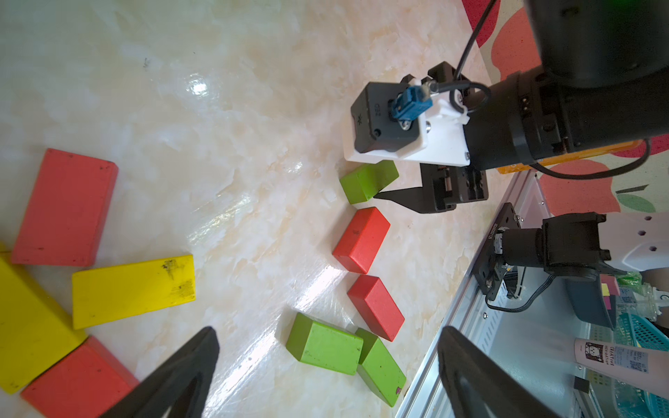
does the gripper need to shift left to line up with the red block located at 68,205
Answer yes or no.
Yes
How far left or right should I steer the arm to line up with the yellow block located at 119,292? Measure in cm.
12.7 cm left, roughly.
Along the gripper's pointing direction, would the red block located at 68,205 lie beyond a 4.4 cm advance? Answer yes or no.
Yes
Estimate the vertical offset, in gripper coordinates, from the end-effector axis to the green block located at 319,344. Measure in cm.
It's 9.7 cm down.
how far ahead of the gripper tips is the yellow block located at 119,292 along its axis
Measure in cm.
Looks like 4.1 cm.
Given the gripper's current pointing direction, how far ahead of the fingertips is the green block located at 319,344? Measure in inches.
2.4 in forward.
